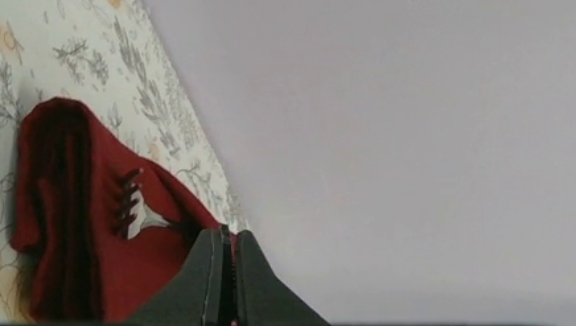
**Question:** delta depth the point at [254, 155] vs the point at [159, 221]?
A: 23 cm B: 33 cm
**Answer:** A

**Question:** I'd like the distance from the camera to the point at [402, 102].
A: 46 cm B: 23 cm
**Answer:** A

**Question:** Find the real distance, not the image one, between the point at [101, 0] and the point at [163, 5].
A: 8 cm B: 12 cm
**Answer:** A

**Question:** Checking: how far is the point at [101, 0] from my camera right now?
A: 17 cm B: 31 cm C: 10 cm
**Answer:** B

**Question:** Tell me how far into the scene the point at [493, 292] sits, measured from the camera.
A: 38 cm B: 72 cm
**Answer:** B

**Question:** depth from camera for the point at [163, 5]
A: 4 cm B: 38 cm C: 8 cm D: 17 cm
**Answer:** B

